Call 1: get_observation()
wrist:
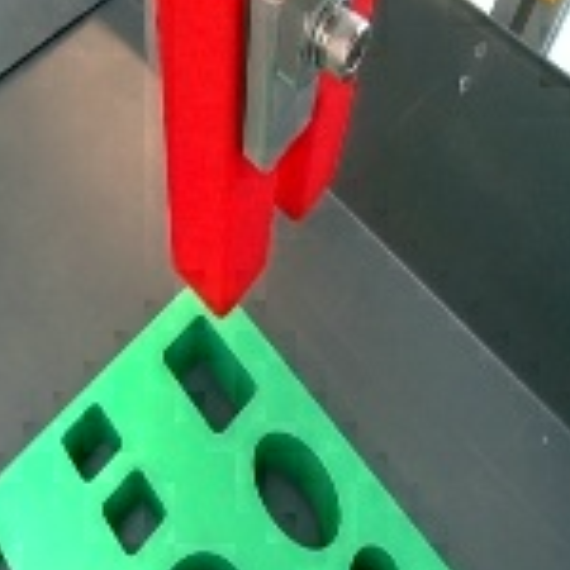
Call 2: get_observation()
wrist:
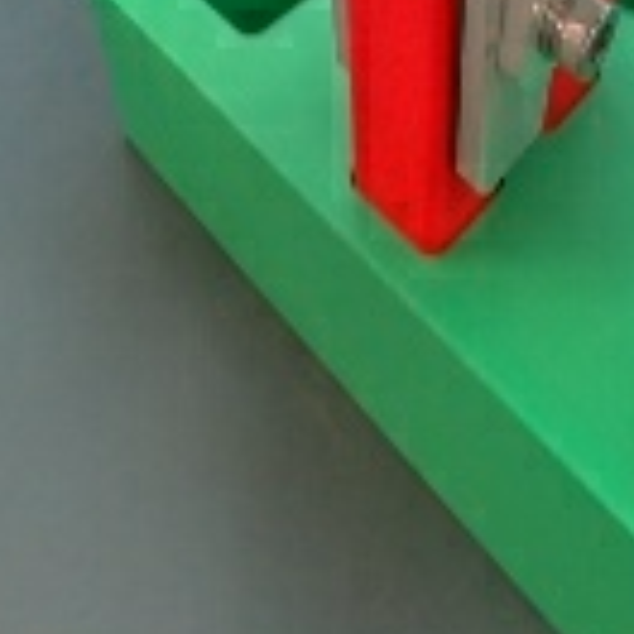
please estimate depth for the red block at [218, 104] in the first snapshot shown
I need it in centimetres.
12.9
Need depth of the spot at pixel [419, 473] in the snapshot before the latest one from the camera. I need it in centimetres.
41.0
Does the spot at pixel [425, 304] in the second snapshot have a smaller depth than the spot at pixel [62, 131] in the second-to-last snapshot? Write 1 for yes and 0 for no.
1
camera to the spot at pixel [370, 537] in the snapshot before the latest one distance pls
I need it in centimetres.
33.8
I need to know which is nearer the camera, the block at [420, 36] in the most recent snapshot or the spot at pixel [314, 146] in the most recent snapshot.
block at [420, 36] in the most recent snapshot
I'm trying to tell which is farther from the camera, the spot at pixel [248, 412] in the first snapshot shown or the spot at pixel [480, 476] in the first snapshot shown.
spot at pixel [480, 476] in the first snapshot shown
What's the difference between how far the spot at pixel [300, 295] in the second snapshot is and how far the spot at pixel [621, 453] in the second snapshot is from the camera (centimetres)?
5.8
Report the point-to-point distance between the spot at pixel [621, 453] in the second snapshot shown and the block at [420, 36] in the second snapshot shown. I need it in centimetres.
6.5
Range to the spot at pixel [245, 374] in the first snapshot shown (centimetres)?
37.0
